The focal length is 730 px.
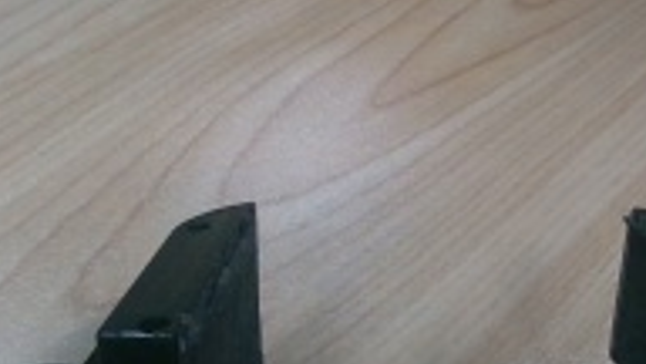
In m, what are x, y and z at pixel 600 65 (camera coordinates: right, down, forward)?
(0.063, -0.026, 0.164)

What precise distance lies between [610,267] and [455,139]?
0.039 m

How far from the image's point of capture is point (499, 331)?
0.122 m

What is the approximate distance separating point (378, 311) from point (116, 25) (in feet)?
0.255

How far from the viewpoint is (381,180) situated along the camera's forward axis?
0.450 ft

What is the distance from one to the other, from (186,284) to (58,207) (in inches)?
2.19

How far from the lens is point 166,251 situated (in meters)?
0.086

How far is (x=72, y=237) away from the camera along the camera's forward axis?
122 millimetres

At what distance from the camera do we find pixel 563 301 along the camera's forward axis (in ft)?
0.418

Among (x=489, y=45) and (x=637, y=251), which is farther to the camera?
(x=489, y=45)

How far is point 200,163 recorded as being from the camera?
0.438 feet

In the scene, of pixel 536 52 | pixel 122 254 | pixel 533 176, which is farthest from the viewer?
pixel 536 52

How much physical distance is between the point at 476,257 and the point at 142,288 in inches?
2.77

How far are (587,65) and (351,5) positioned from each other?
55mm

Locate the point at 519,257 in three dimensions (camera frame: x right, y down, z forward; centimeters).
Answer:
(3.6, 1.4, 13.2)

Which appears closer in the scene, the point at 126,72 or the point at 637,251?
the point at 637,251

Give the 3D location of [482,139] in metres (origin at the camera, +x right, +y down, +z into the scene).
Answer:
(0.032, -0.008, 0.147)

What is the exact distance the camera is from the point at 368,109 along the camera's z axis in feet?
0.480

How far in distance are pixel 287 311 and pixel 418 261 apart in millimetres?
25

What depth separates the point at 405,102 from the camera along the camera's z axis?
14.9cm

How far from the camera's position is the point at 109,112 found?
5.40 inches

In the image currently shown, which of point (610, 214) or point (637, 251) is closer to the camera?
point (637, 251)

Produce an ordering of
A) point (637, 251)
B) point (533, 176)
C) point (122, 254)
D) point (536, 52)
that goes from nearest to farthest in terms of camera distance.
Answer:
1. point (637, 251)
2. point (122, 254)
3. point (533, 176)
4. point (536, 52)
